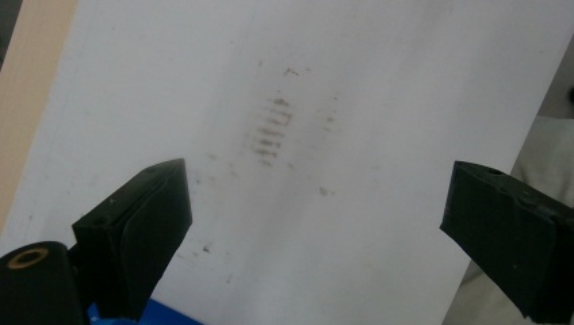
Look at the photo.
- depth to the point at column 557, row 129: 0.39m
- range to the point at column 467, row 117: 0.29m
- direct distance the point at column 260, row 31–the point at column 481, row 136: 0.25m
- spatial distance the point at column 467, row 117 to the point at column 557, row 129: 0.21m
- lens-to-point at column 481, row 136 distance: 0.29m
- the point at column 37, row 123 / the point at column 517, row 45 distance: 0.53m
